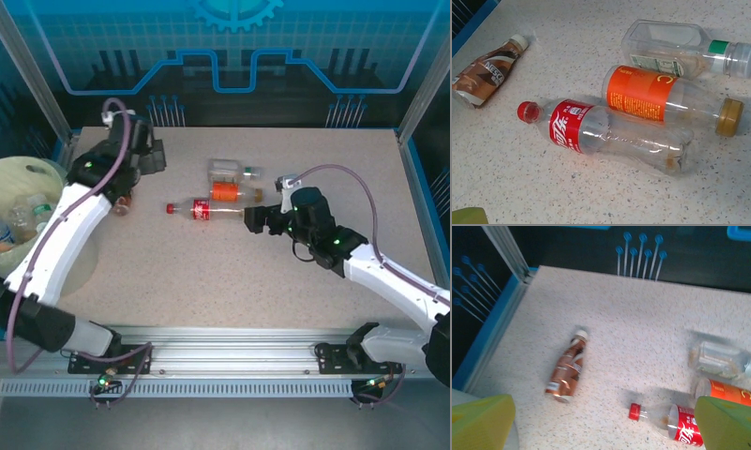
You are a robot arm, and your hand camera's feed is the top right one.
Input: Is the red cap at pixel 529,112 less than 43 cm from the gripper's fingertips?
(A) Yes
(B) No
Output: A
